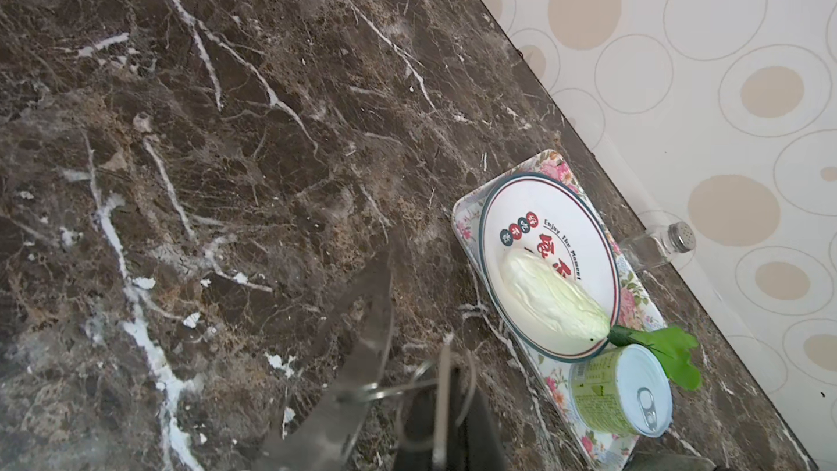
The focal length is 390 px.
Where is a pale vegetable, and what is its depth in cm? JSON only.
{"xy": [552, 299], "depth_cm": 37.5}
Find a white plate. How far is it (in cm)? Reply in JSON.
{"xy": [537, 216], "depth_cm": 46.6}
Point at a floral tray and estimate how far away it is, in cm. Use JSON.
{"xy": [607, 449], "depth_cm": 39.7}
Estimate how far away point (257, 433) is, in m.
0.267
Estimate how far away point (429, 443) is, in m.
0.076
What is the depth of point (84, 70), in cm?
29.8
